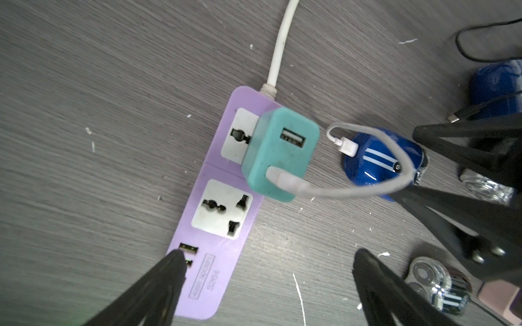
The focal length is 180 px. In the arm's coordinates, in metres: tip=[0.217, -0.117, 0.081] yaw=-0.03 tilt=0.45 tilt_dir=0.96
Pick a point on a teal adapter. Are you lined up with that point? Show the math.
Teal adapter: at (285, 136)
Where the gripper would land: (252, 227)
Offset right in the image ≈ 0.009 m
Offset up in the image ≈ 0.059 m
Image right, in the arm's axes = (cos(yaw), sin(yaw)) = (cos(-0.03), sin(-0.03)) = (1.000, -0.030)
Image up, in the arm's axes = (-sin(yaw), cos(yaw)) = (0.030, 1.000)
Move = offset right * image right + offset up * image up = 0.009 * (1.000, -0.030) + 0.059 * (0.030, 1.000) = (0.011, 0.059) m
New position = tip + move = (0.217, -0.117) + (0.011, 0.059) = (0.228, -0.058) m
Distance to move = sqrt(0.011^2 + 0.059^2) = 0.060 m
Lined up (within 0.02 m)? 0.060 >= 0.02, so no
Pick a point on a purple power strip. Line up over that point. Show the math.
Purple power strip: at (214, 260)
Where the gripper would land: (252, 227)
Offset right in the image ≈ -0.027 m
Offset up in the image ≈ -0.021 m
Image right, in the arm's axes = (cos(yaw), sin(yaw)) = (cos(-0.03), sin(-0.03)) = (1.000, -0.030)
Image up, in the arm's axes = (-sin(yaw), cos(yaw)) = (0.030, 1.000)
Move = offset right * image right + offset up * image up = -0.027 * (1.000, -0.030) + (-0.021) * (0.030, 1.000) = (-0.028, -0.020) m
New position = tip + move = (0.217, -0.117) + (-0.028, -0.020) = (0.189, -0.137) m
Distance to move = sqrt((-0.028)^2 + (-0.020)^2) = 0.034 m
Lined up to begin with (within 0.02 m)? 0.034 >= 0.02, so no
